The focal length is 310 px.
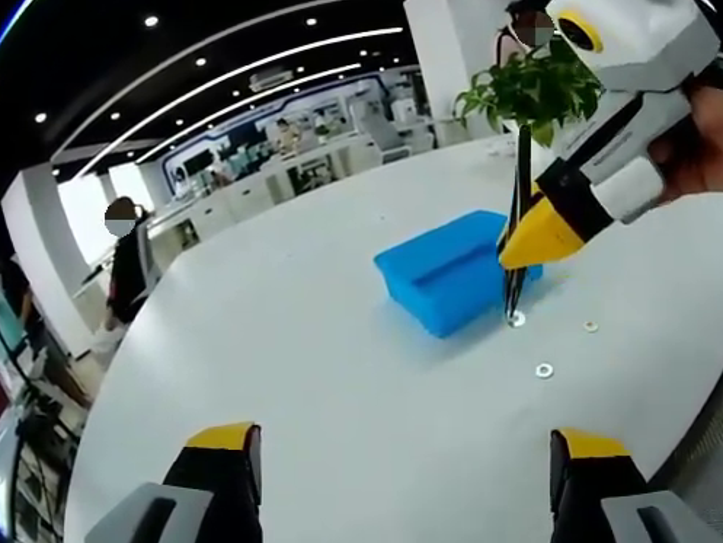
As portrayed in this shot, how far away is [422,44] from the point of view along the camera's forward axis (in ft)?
9.054

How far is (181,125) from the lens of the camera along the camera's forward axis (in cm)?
447.9

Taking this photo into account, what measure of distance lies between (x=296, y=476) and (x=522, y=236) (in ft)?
0.785

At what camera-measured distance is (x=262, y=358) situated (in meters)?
0.353

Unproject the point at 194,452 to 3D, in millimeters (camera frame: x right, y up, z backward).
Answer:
(-56, -56, -76)

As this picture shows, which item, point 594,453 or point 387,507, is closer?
point 594,453

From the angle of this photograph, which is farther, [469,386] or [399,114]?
[399,114]

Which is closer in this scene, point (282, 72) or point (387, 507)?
point (387, 507)

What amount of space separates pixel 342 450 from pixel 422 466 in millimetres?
67

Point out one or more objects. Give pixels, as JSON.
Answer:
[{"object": "washer", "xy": [518, 320]}]

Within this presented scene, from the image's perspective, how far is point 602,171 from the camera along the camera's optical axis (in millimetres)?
95

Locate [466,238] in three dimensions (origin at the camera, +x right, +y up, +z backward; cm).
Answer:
(13.8, 4.5, -38.9)

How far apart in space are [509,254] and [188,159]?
5597mm

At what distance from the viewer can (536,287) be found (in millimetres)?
300

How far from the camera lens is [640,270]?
251 millimetres

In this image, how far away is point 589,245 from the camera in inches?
12.82

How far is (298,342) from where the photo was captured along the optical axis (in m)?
0.357

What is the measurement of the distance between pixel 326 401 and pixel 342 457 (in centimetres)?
6.5
